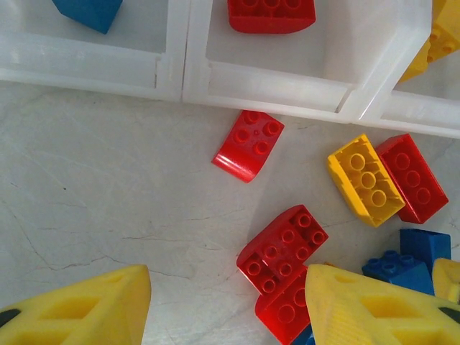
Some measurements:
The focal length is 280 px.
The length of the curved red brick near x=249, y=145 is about 1.9 inches.
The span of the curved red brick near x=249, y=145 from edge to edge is 1.3 inches.
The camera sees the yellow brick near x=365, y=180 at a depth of 8.4 inches.
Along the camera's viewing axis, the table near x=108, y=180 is 7.7 inches out.
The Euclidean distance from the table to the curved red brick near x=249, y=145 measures 4.0 inches.
